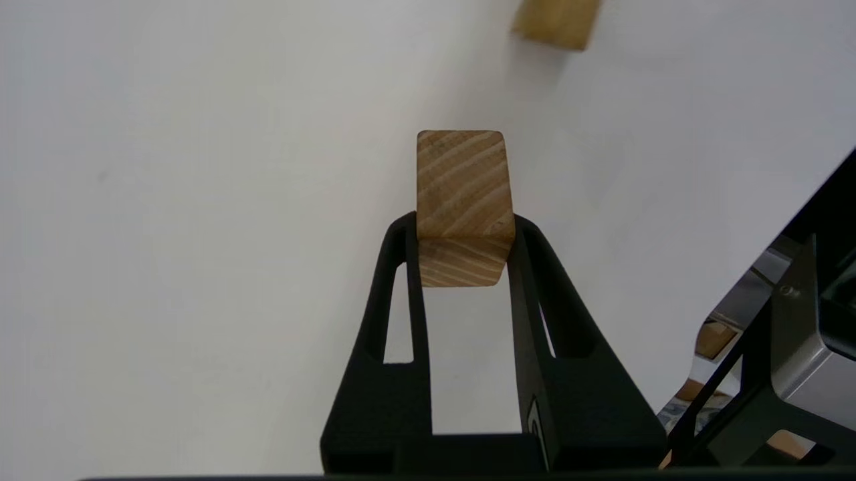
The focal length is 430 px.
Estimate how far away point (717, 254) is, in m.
0.285
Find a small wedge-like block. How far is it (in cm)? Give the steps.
Pixel: (463, 208)
Endpoints: (416, 208), (512, 208)
Size in pixels = 512 − 416 = 96 px
Physical size ≈ 2.6 cm
Distance from the camera = focal length × physical size ÷ size in pixels = 430 × 2.6 ÷ 96 = 11.6 cm
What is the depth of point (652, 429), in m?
0.067
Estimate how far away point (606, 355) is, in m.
0.080
